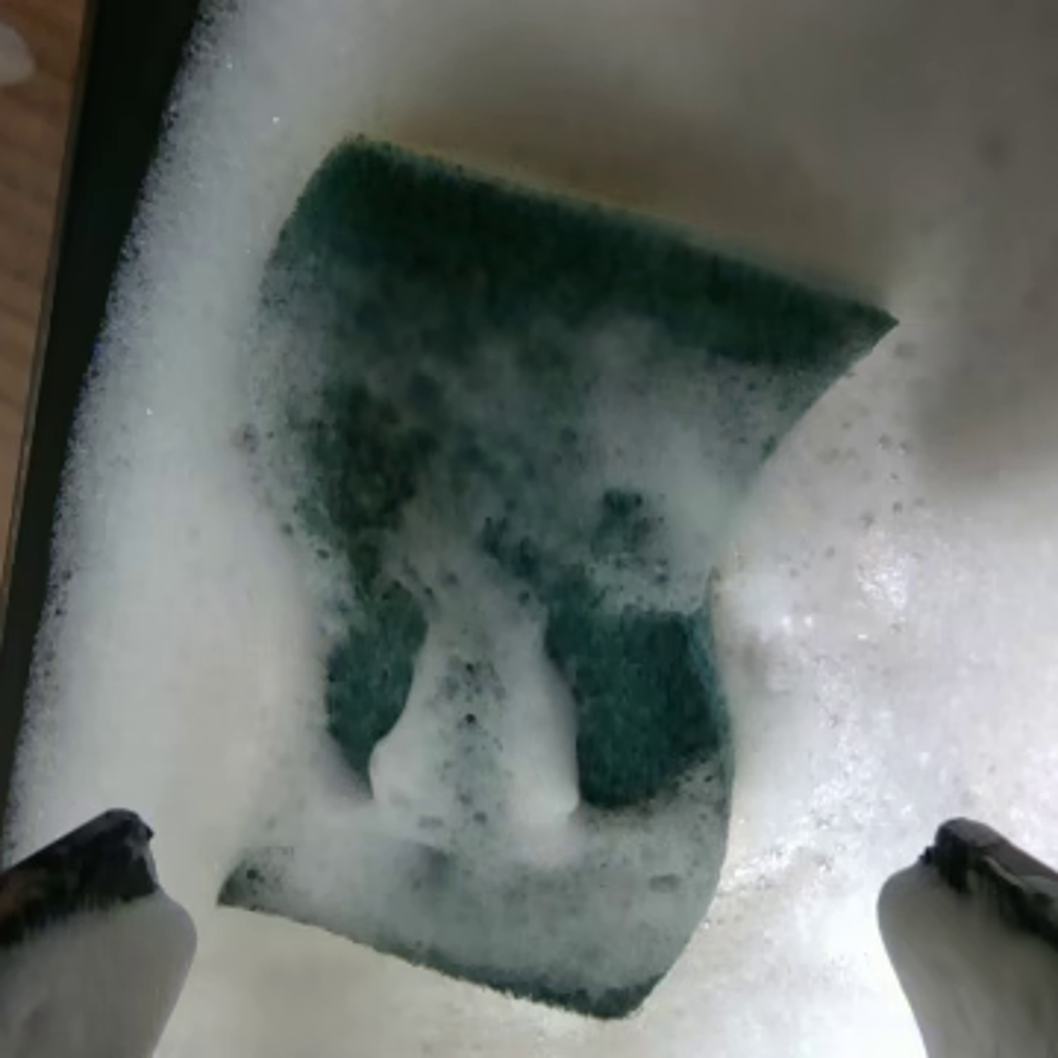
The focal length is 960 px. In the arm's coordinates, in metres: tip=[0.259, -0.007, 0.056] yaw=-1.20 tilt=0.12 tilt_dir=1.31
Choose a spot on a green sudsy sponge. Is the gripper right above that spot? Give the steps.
Green sudsy sponge: pixel (515, 559)
Going straight down, the gripper lands at: (554, 687)
Error right in the picture ≈ -0.006 m
Error up in the picture ≈ 0.017 m
Picture right, in the arm's axes = (cos(yaw), sin(yaw)) = (cos(-1.20), sin(-1.20)) = (0.362, -0.932)
Picture up, in the arm's axes = (-sin(yaw), cos(yaw)) = (0.932, 0.362)
Move = error right · picture right + error up · picture up = -0.006 · (0.362, -0.932) + 0.017 · (0.932, 0.362) = (0.014, 0.012) m
Target = tip + move = (0.259, -0.007) + (0.014, 0.012) = (0.273, 0.005) m
Length of the move = √(0.014² + 0.012²) = 0.018 m
Lined up (within 0.02 m)? 0.018 < 0.02, so yes
